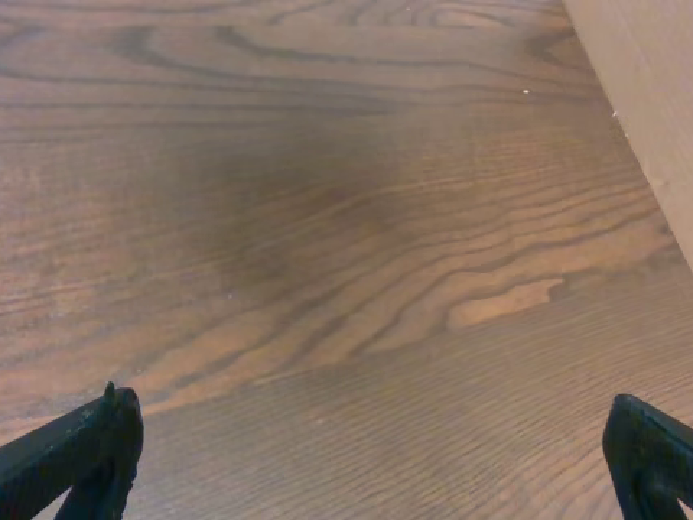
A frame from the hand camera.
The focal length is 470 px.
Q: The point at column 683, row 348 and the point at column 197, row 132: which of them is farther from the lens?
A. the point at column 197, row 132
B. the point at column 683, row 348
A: B.
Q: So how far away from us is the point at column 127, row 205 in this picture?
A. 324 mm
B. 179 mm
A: A.
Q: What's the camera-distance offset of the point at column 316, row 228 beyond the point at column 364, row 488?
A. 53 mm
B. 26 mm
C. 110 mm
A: A.
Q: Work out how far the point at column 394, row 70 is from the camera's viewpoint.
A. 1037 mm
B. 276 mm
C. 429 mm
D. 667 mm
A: C.
